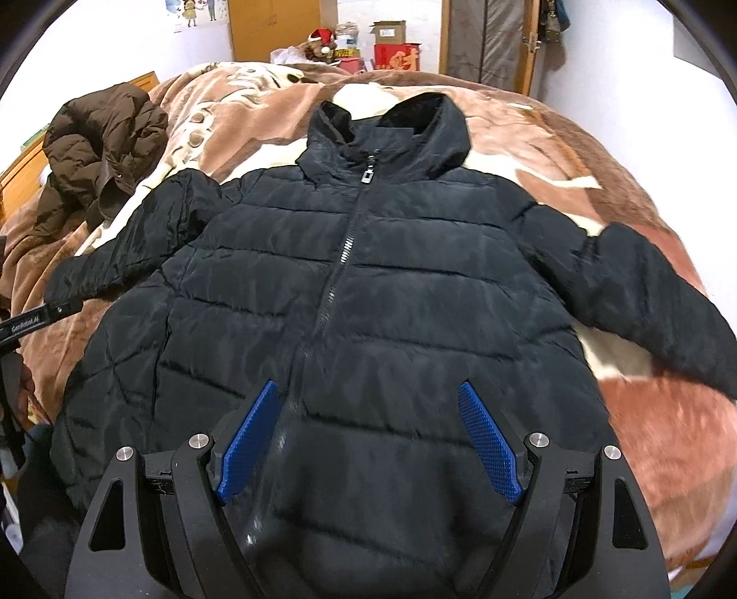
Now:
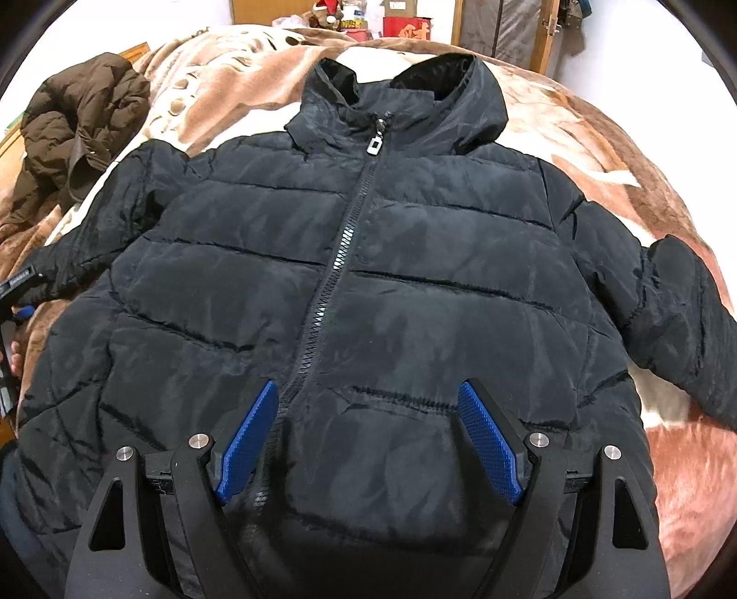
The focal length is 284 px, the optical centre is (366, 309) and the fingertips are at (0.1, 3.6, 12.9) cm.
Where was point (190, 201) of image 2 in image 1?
[227, 219]
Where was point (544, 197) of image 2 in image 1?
[497, 205]
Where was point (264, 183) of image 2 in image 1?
[285, 206]
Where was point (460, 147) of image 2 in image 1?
[432, 173]
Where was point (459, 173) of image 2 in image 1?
[429, 193]
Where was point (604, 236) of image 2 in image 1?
[546, 229]
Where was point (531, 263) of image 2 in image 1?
[481, 252]
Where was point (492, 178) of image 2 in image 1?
[454, 195]
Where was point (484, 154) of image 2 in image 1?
[450, 177]
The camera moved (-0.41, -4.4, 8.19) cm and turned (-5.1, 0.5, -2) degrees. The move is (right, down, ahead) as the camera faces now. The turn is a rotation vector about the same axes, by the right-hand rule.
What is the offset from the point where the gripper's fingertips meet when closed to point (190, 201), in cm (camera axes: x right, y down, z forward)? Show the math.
Match in image 1: (227, 219)
Lens distortion: too large to triangulate
Estimated depth ~ 22.4 cm
Right of the camera ~ -17.3 cm
Down from the camera ~ -10.6 cm
Offset = (right, down, depth) - fingertips = (-17.3, -10.6, 22.4) - (0.1, 3.6, 12.9) = (-17.4, -14.2, 9.5) cm
Between the fingers? no
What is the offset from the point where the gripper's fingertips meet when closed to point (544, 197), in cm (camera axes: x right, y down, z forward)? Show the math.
Match in image 1: (497, 205)
Lens distortion: too large to triangulate
Estimated depth ~ 21.4 cm
Right of the camera ~ 16.8 cm
Down from the camera ~ -10.6 cm
Offset = (right, down, depth) - fingertips = (16.8, -10.6, 21.4) - (0.1, 3.6, 12.9) = (16.7, -14.2, 8.5) cm
Between the fingers? no
